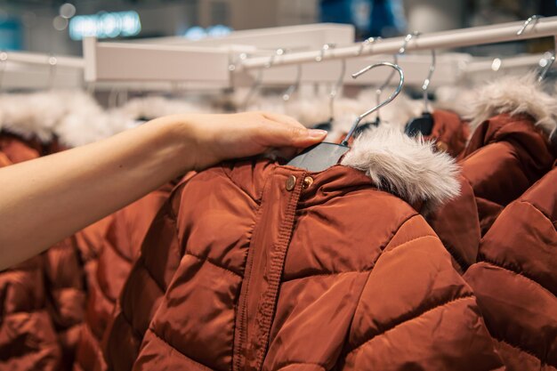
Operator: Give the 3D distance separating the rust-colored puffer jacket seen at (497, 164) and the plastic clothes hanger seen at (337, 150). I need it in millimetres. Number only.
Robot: 178
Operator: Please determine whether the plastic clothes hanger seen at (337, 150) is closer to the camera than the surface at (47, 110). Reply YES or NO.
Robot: YES
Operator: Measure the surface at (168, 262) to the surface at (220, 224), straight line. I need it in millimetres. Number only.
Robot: 86
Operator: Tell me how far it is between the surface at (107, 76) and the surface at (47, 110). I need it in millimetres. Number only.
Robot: 211
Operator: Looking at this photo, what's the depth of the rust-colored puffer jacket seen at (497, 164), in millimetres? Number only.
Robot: 888
